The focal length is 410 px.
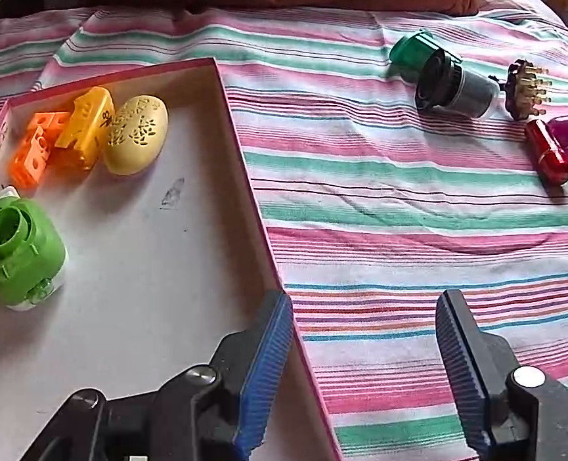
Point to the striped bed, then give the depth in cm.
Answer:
[438,232], 25.0 cm

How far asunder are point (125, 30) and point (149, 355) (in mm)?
355

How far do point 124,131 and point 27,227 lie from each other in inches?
3.53

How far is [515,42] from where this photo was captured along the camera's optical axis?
453 millimetres

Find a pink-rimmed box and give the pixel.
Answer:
(234, 155)

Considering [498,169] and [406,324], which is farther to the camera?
[498,169]

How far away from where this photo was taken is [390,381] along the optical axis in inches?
7.33

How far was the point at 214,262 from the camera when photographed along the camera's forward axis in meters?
0.22

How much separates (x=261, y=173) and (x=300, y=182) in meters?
0.03

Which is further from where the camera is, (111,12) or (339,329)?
(111,12)

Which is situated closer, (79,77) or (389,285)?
(389,285)

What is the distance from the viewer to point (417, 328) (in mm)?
203

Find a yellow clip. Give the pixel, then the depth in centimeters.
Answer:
[85, 127], 25.3 centimeters

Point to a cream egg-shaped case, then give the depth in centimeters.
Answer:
[136,134], 24.2 centimeters

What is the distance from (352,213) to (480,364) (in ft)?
0.60

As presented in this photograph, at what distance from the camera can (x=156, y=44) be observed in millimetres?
373

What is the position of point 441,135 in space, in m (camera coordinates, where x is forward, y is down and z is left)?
(0.316, -0.080, -0.132)

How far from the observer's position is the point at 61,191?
0.25m

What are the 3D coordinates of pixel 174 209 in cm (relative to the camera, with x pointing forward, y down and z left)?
(24.4, -1.2, 6.8)

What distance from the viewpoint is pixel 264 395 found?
88 millimetres

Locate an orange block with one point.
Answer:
(38, 146)

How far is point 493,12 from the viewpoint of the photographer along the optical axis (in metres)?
0.51
